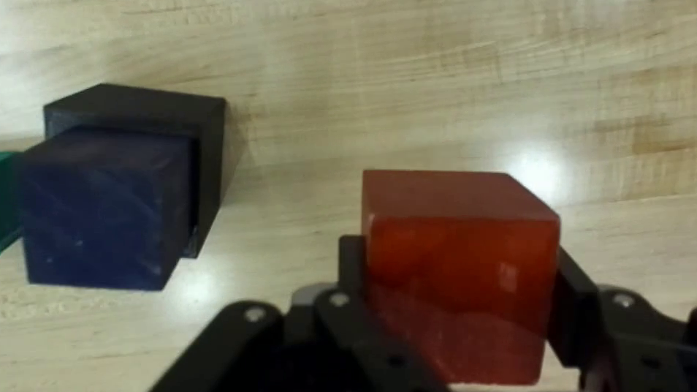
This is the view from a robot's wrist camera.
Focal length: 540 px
Which way do you tap the dark blue block at (96, 210), left or right in this view, to close the gap between it and the red block at (461, 269)?
=> right
Does a push to the right in the image carry the red block at (461, 269) away from or toward the dark blue block at (96, 210)?
=> away from
